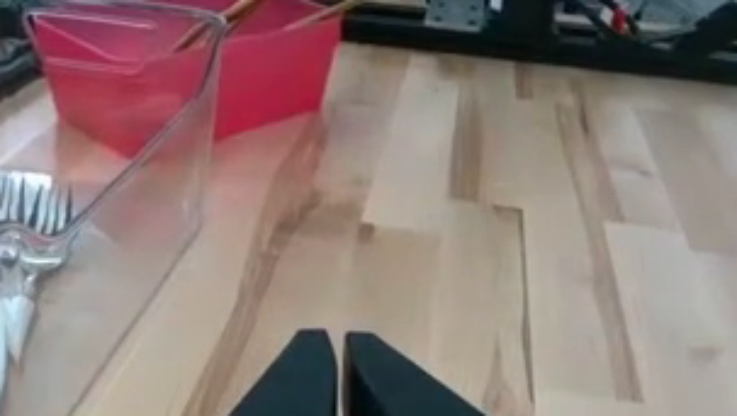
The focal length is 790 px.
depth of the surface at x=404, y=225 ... 43.8 centimetres.
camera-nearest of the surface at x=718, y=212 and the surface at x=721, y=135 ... The surface at x=718, y=212.
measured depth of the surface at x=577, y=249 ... 43.2 centimetres.
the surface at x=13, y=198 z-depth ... 38.7 centimetres.
